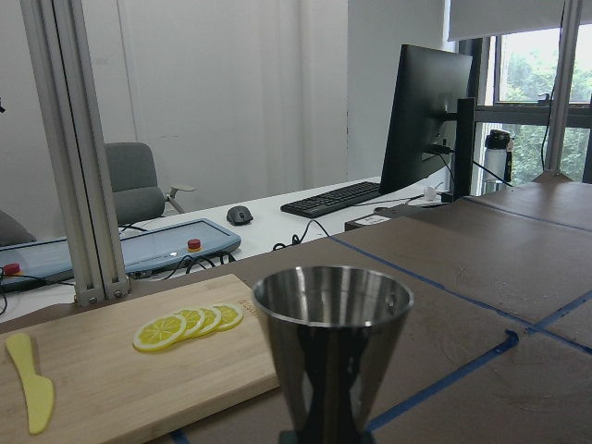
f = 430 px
1. For this image, determine the depth of the spot at pixel (552, 315). (Unit: centimeters)
52.3 centimeters
2. Under 93 centimeters from the camera, the spot at pixel (436, 392)?
yes
3. Range to the spot at pixel (433, 157) in centimeters?
115.6 centimeters
4. Let me know the depth of the spot at pixel (134, 16). (Unit: centimeters)
225.7 centimeters
5. Could you check which is nearer to the camera, the spot at pixel (210, 166) or the spot at pixel (462, 63)?
the spot at pixel (462, 63)
6. Distance of the spot at pixel (210, 166) relative to the spot at pixel (436, 392) in centimeters?
245.0 centimeters
7. Checking: how far is the spot at pixel (537, 359) from my camera right now in centimeters?
44.4 centimeters
